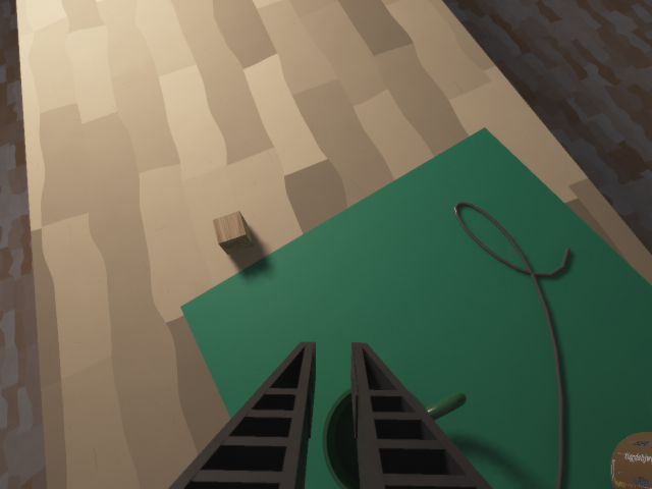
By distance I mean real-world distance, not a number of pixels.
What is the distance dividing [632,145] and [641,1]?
2.196ft

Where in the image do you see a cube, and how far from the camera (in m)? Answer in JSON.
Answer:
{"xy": [232, 232], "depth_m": 0.425}

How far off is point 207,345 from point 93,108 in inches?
15.40

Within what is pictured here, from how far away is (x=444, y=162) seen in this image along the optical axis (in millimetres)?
468

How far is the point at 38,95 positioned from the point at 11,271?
37.52 inches

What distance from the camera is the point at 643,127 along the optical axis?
1260 mm

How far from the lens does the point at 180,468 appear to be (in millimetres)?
365

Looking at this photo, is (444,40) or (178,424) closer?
(178,424)

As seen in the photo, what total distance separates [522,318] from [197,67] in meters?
0.53

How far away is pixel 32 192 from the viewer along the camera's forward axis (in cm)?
51.5

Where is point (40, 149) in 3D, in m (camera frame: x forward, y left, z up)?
(0.544, 0.385, 0.128)

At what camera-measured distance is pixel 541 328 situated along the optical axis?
15.00 inches

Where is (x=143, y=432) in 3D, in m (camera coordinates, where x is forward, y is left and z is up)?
(0.381, 0.172, -0.177)

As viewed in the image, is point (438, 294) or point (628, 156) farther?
point (628, 156)

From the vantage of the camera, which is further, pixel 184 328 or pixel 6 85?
pixel 6 85

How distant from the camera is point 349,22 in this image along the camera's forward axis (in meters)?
0.58

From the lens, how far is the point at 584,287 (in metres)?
0.39

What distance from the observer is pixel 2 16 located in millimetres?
1849
